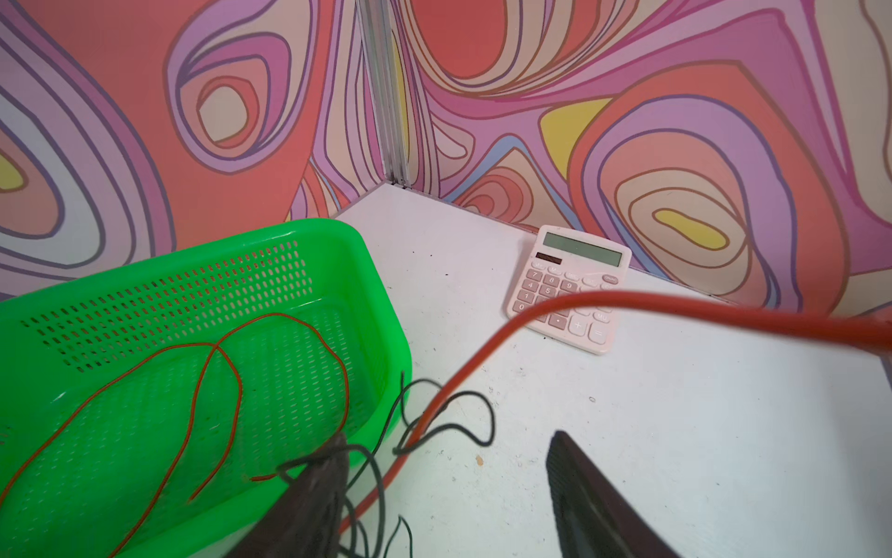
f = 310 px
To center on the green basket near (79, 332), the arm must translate left.
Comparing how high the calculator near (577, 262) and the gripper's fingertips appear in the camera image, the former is higher.
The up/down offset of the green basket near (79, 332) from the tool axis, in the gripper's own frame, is 3.9 inches down.
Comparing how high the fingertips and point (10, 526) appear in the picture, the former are higher.
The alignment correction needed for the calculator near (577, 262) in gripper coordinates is 6.8 inches right and 3.2 inches down.
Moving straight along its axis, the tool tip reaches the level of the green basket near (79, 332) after 7.7 inches.
